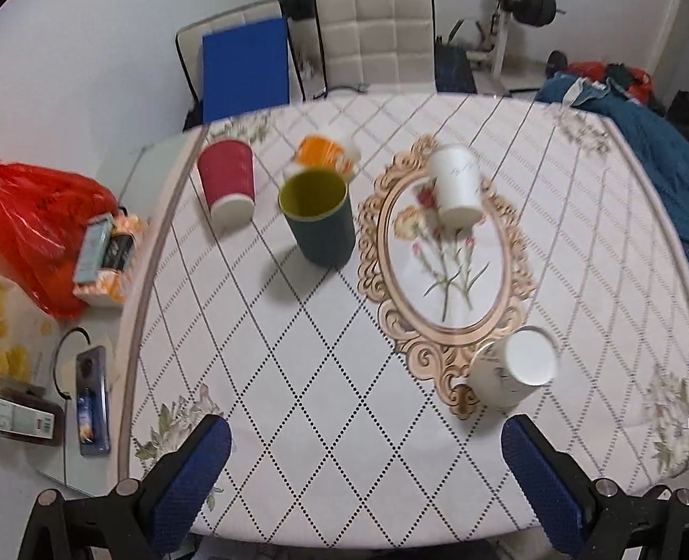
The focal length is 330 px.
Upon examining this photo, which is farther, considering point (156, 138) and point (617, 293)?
point (156, 138)

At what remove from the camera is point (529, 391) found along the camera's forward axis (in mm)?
234

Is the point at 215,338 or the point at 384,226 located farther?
the point at 384,226

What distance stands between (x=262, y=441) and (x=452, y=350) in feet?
0.727

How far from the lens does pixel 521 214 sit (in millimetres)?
395

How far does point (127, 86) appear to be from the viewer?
2.214 ft

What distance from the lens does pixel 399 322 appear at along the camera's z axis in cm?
35.0

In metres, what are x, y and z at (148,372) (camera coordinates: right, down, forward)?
(-0.256, 0.110, 0.362)

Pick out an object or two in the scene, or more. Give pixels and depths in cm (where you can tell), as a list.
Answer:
- dark green cup (318, 218): 29.8 cm
- orange packet (323, 152): 39.4 cm
- red cup (227, 180): 40.4 cm
- red bag (32, 218)

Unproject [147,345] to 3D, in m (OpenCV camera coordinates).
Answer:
(-0.264, 0.079, 0.380)

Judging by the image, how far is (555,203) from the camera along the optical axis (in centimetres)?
40.0

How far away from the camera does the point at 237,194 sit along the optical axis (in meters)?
0.399

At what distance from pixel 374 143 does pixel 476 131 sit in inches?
6.86

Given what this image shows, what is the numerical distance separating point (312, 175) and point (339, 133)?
0.368 feet

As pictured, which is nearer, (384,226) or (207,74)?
(384,226)

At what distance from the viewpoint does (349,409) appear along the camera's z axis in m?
0.314

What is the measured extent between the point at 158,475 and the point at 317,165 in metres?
0.379

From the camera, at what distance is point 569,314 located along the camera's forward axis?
1.067 ft
